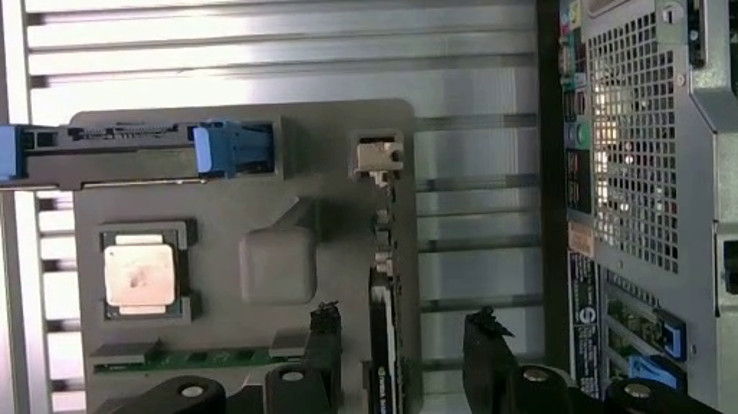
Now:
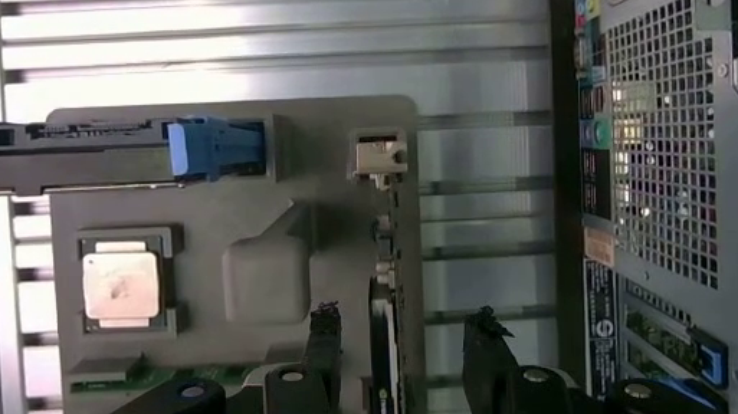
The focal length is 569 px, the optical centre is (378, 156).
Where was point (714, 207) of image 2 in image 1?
[675, 201]
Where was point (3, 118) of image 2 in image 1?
[30, 120]
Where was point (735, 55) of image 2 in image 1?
[692, 66]
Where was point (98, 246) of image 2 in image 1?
[118, 239]
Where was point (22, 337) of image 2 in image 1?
[46, 323]
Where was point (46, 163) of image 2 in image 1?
[86, 161]
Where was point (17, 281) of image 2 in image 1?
[43, 271]
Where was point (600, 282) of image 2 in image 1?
[583, 273]
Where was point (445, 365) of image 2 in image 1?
[440, 351]
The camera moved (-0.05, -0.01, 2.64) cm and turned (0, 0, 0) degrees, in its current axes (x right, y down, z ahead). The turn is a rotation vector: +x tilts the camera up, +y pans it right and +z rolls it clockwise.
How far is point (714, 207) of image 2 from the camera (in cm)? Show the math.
In image 1: (675, 201)
Lens distortion: small
Corrected for the turn = (675, 201) rotated by (0, 0, 0) degrees = (675, 201)
Disparity in x = 675 - 714 = -39 px
Pixels from centre = 675 - 378 = 297 px
Depth = (focal length * move right - pixels from centre * move ahead) / disparity = (569 * (-0.05) - 297 * 2.64) / (-39) = (-28.45 - 784.08) / (-39) = -812.53 / (-39) = 20.8 cm
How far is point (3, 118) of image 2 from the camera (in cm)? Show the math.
In image 1: (30, 120)
Lens distortion: small
Corrected for the turn = (30, 120) rotated by (0, 0, 0) degrees = (30, 120)
Disparity in x = 30 - 3 = 27 px
Pixels from centre = 30 - 378 = -348 px
Depth = (focal length * move right - pixels from centre * move ahead) / disparity = (569 * (-0.05) - (-348) * 2.64) / 27 = (-28.45 - (-918.72)) / 27 = 890.27 / 27 = 33.0 cm
